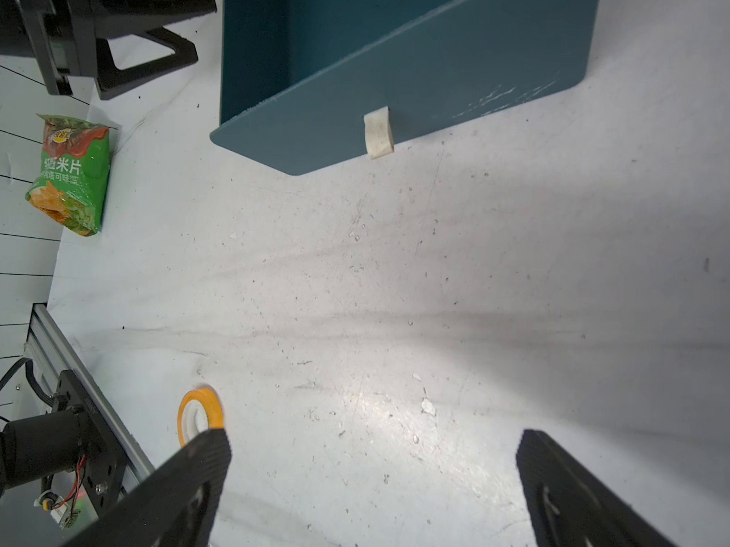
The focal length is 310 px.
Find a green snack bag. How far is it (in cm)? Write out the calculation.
Location: (67, 192)
Opposite edges: (41, 171), (107, 181)
Apparent size = √((107 − 41)² + (181 − 171)²) = 67 px
True size ≈ 8.5 cm
Depth = focal length × true size / apparent size = 310 × 8.5 / 67 = 39.3 cm
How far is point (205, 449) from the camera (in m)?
0.085
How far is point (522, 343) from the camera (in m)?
0.147
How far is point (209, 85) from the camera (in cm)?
31.1
